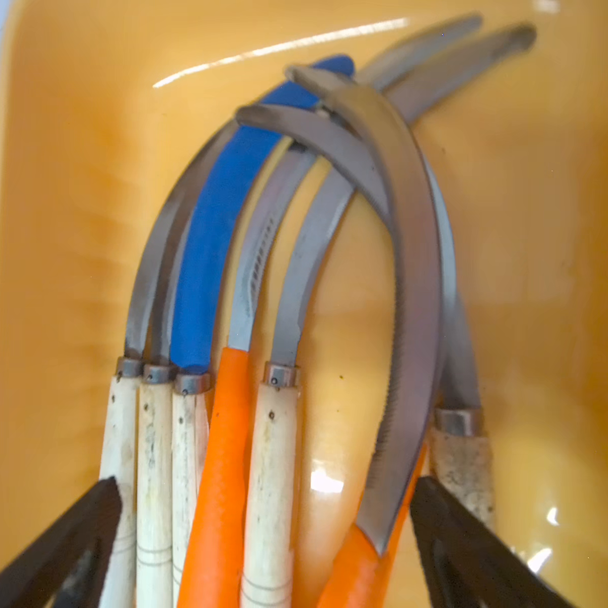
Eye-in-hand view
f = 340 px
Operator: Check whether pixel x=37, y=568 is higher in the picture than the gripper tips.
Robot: Nope.
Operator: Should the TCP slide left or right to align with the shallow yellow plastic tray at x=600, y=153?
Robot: Right.
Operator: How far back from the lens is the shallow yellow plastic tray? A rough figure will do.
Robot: 127 millimeters.
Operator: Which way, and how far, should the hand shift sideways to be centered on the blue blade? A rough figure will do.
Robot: Left: 14 millimeters.
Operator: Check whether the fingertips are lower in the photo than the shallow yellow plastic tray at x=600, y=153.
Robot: Yep.
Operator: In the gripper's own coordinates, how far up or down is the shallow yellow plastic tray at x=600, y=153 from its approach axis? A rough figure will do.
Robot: Up: 78 millimeters.
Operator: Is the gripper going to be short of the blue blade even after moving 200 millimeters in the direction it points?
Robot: Nope.
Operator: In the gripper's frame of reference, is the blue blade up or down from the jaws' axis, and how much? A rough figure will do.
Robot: Up: 75 millimeters.
